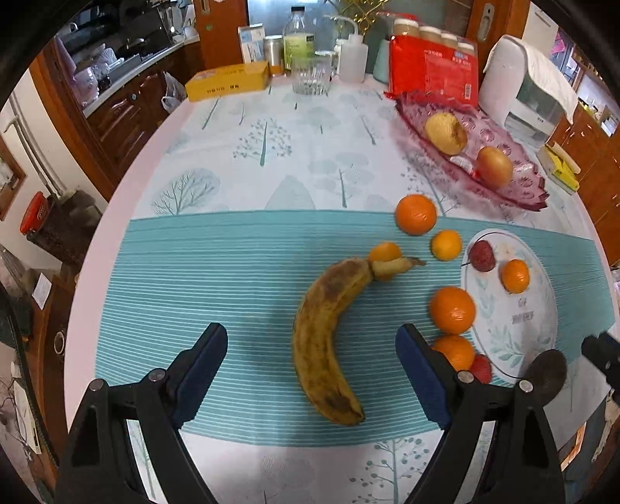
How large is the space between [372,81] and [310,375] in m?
0.623

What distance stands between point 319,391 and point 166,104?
1765mm

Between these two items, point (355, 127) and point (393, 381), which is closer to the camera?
point (393, 381)

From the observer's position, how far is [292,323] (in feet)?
0.650

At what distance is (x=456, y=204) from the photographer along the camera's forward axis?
26.5 cm

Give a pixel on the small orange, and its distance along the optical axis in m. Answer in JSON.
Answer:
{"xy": [384, 252], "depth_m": 0.198}

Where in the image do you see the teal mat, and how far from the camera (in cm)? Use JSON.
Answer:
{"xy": [194, 271], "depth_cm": 21.8}

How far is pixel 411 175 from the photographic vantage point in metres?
0.285

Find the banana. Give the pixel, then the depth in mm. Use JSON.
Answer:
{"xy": [329, 341], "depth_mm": 164}

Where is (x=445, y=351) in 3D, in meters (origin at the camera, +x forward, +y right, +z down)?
(0.157, 0.108, 0.070)

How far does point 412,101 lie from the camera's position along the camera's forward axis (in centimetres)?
29.1

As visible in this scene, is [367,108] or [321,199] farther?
[367,108]

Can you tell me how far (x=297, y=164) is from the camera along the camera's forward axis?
0.937ft

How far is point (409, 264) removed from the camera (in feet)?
0.598

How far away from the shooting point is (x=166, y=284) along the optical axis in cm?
21.1

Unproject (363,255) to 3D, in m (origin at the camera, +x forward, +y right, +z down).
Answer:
(0.228, 0.053, -0.007)

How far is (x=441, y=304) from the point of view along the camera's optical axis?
17.1 centimetres

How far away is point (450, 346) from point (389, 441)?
0.095 metres

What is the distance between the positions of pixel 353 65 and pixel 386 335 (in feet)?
1.798

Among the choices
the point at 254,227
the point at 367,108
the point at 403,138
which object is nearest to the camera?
the point at 254,227
